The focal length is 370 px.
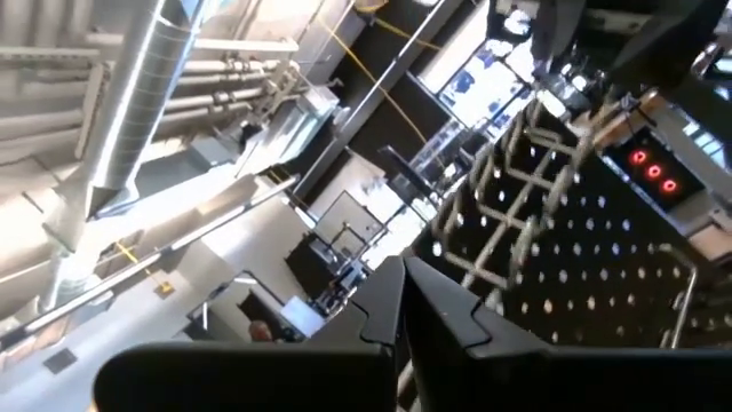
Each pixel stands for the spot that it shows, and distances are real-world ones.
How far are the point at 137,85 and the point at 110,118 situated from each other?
312 mm

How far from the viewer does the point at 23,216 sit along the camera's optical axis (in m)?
2.67

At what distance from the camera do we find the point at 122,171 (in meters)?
2.43

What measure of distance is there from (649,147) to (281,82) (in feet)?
11.11

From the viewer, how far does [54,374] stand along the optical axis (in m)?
3.66

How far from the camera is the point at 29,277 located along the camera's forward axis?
3.15m

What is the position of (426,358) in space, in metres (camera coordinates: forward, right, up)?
(0.081, 0.012, -0.033)

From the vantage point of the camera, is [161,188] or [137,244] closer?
[161,188]

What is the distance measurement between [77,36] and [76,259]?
1.74m

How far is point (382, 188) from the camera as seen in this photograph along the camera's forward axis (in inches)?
196.03

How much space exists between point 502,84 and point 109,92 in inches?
142.46

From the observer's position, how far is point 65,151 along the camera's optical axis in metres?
2.52

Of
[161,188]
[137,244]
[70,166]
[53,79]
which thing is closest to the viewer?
[53,79]

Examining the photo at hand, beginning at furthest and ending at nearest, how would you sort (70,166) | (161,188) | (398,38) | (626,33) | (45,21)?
(398,38)
(161,188)
(70,166)
(45,21)
(626,33)

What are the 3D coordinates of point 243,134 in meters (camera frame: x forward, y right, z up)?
(3.837, -1.314, 0.781)

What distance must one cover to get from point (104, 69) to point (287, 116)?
2.32 metres

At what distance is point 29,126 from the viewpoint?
2038 mm

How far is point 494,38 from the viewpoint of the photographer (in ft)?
0.97

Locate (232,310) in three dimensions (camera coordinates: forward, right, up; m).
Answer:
(3.962, -1.469, -1.084)

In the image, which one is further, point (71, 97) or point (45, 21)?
point (71, 97)

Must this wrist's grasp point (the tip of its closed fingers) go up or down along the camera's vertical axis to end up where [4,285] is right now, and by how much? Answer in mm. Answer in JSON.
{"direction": "down", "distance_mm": 590}

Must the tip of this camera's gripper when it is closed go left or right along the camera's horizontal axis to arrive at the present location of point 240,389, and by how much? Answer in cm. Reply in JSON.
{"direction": "left", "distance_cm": 2.3}

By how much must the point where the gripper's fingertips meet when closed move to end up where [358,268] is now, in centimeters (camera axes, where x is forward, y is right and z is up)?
(454.2, -14.7, -71.6)

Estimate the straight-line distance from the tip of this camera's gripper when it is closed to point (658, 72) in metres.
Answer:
0.22

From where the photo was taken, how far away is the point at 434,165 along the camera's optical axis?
4.62 meters

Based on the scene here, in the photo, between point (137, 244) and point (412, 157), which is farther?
point (412, 157)

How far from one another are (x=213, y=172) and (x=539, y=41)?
3.64 m
